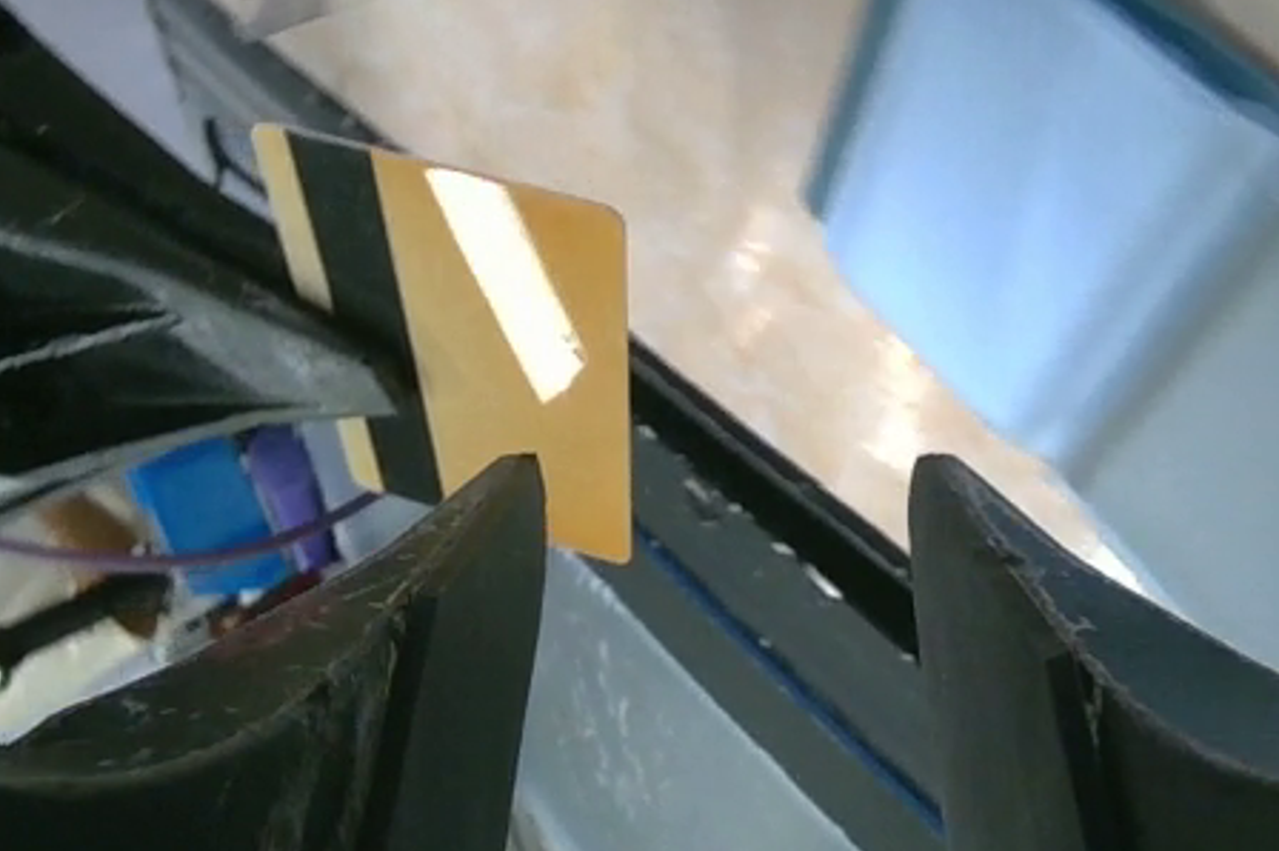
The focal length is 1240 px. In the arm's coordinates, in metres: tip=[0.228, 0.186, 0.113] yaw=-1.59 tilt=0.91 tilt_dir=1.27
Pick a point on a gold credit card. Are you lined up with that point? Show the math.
Gold credit card: pixel (469, 261)
Going straight down, the gripper lands at: (1184, 220)
Gap right in the picture ~ -0.055 m
Gap up in the picture ~ 0.003 m
Picture right, in the arm's axes = (cos(yaw), sin(yaw)) = (cos(-1.59), sin(-1.59)) = (-0.019, -1.000)
Picture up, in the arm's axes = (-sin(yaw), cos(yaw)) = (1.000, -0.019)
Move = gap right * picture right + gap up * picture up = -0.055 * (-0.019, -1.000) + 0.003 * (1.000, -0.019) = (0.004, 0.055) m
Goal = tip + move = (0.228, 0.186) + (0.004, 0.055) = (0.232, 0.241) m
Length of the move = sqrt(0.004**2 + 0.055**2) = 0.055 m
Lined up (within 0.02 m)? 0.055 >= 0.02, so no
